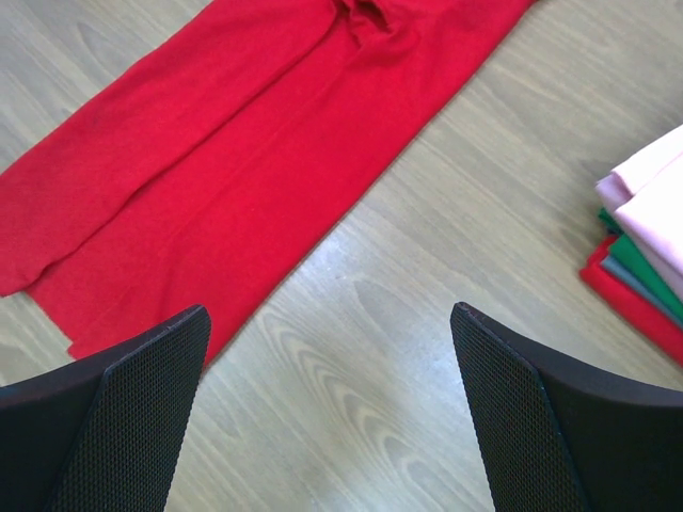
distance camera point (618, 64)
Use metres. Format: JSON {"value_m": 0.360}
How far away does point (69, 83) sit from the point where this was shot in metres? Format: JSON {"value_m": 0.390}
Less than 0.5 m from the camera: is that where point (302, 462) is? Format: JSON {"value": true}
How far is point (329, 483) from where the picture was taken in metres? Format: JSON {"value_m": 0.296}
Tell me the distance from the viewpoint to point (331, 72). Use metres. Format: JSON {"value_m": 0.372}
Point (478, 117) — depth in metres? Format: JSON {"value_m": 0.356}
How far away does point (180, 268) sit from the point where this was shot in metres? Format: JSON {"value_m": 0.336}
